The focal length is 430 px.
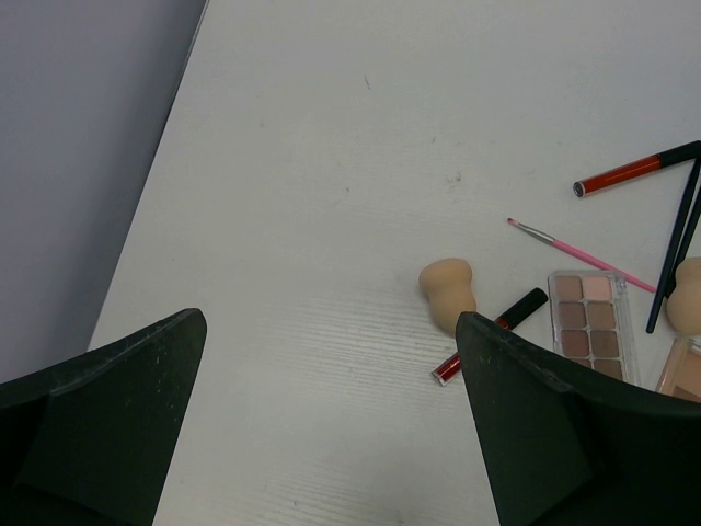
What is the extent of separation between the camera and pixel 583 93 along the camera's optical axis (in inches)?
14.80

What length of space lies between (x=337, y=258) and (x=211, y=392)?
147 millimetres

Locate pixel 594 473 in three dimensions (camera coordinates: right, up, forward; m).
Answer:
(0.040, -0.033, 0.067)

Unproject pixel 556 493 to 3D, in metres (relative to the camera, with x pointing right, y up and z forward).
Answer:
(0.039, -0.042, 0.079)

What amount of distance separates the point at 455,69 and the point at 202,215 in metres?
0.272

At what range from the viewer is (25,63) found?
31.0cm

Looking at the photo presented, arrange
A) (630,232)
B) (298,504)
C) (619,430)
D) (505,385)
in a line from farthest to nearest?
(630,232), (298,504), (505,385), (619,430)

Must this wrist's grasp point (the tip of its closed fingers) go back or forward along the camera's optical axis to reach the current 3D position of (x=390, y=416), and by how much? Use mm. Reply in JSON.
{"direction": "forward", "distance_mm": 164}

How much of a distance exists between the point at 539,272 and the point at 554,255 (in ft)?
0.062

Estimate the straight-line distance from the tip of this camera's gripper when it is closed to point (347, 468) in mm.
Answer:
201

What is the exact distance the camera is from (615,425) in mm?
62

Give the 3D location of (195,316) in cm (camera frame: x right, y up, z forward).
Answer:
(-5.1, -1.6, 14.4)

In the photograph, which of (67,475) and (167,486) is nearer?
(67,475)

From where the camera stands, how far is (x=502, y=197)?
1.166 feet

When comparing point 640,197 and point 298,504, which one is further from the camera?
point 640,197

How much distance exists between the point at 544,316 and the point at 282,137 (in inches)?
10.87

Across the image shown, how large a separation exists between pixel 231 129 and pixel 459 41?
237 millimetres

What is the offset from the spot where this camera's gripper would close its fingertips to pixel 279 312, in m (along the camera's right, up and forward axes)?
(-0.048, -0.018, 0.200)

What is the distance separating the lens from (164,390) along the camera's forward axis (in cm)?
11.8

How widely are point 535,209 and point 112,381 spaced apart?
0.336 meters

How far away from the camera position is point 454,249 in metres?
0.347

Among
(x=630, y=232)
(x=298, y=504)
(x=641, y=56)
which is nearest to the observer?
(x=298, y=504)

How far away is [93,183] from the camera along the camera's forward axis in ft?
1.269

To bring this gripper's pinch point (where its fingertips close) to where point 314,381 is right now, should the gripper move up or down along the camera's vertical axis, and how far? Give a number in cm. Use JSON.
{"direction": "down", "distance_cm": 6.9}

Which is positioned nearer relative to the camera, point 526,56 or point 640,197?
point 640,197

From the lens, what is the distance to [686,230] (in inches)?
12.86

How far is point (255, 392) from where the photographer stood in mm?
332
